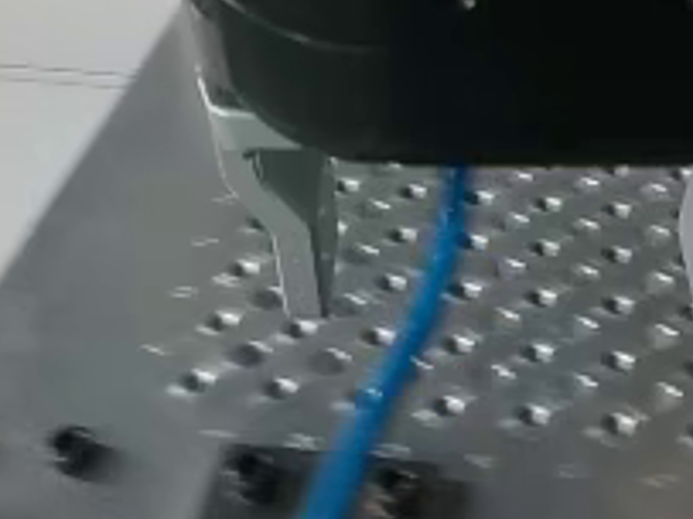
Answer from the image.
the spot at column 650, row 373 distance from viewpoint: 10 inches
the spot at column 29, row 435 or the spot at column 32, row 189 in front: the spot at column 29, row 435
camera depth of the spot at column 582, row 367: 10 inches
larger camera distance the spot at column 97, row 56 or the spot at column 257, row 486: the spot at column 97, row 56
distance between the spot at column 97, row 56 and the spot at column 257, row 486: 56 inches
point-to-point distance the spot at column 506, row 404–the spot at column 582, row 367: 1 inch
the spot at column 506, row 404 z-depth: 10 inches
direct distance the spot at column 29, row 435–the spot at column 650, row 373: 6 inches
